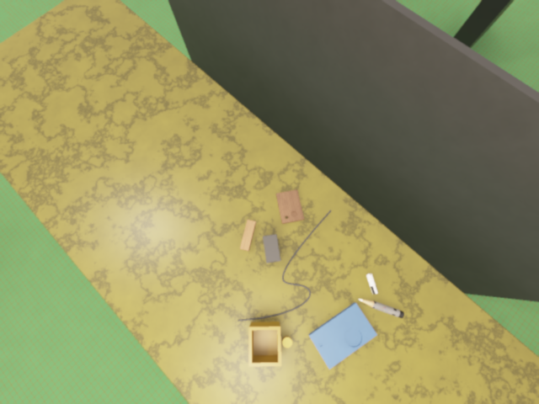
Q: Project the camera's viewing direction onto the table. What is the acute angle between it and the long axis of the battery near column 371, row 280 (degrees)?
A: 11
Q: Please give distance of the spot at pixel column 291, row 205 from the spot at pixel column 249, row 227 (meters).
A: 0.133
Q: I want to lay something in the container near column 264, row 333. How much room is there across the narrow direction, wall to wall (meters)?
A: 0.060
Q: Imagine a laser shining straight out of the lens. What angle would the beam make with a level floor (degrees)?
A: 75
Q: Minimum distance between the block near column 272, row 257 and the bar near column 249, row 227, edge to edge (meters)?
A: 0.029
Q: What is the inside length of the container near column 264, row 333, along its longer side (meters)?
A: 0.067
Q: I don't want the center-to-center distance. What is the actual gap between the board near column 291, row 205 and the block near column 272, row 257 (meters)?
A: 0.038
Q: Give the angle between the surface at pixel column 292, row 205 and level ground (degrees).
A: 0
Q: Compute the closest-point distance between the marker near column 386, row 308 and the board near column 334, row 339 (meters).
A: 0.011
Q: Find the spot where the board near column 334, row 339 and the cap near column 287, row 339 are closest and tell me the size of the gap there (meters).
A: 0.044
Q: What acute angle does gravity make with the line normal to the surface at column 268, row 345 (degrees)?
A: 0
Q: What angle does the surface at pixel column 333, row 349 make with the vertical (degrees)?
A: 90
